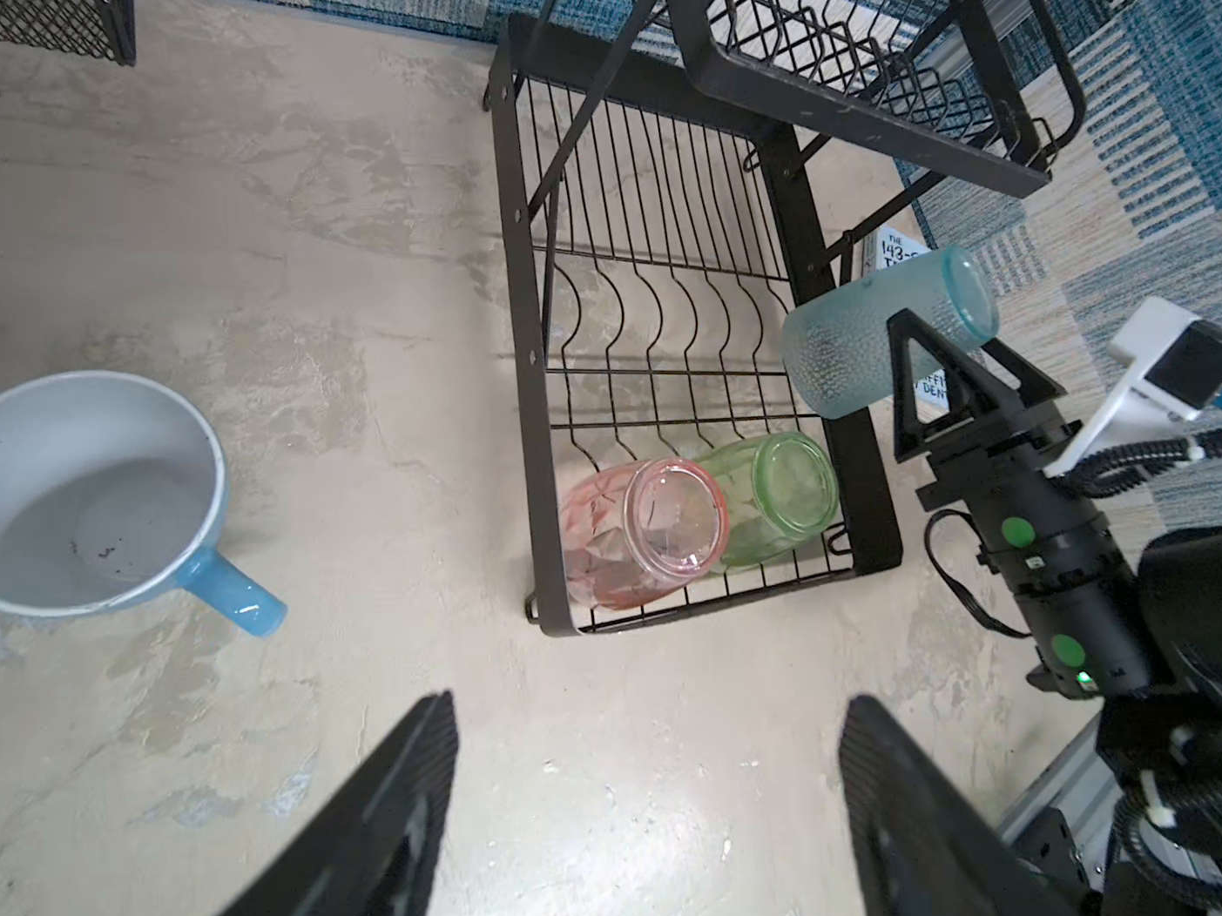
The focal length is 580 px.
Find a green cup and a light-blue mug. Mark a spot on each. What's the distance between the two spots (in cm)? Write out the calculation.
Green cup: pixel (777, 481), depth ≈ 35.2 cm
Light-blue mug: pixel (132, 510), depth ≈ 28.9 cm
Gap across the image ≈ 33.2 cm
Depth gap = 35.2 − 28.9 = 6.3 cm
Straight-line distance = √(gap across the image² + depth gap²) = √(33.2² + 6.3²) = 33.8 cm
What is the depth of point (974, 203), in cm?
75.5
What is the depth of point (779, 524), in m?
0.349
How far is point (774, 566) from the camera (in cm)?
46.6
